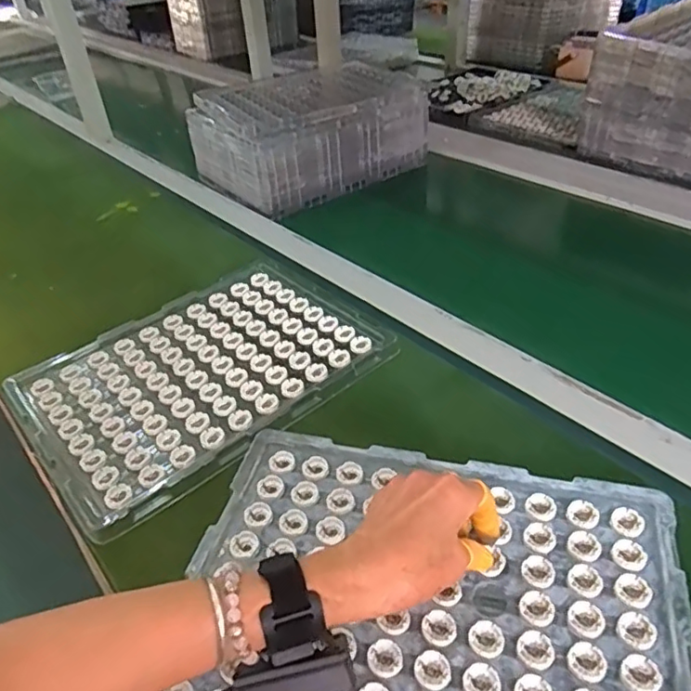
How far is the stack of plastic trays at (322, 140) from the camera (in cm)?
104.4
